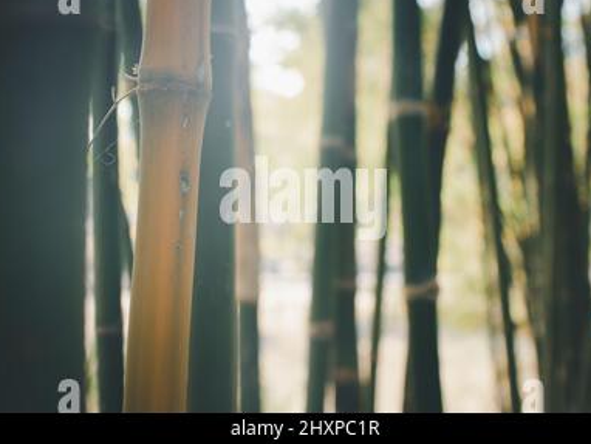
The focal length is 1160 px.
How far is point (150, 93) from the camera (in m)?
2.28
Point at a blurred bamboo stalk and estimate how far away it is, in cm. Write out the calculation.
Location: (492, 211)
Edges: (468, 19), (517, 412)
Apparent size = √((517 - 468)² + (412 - 19)²) = 396 px
Real size ≈ 115.0 cm
Depth = focal length × real size / apparent size = 1160 × 115.0 / 396 = 336.9 cm
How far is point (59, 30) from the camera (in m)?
2.20
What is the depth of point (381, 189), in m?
3.62
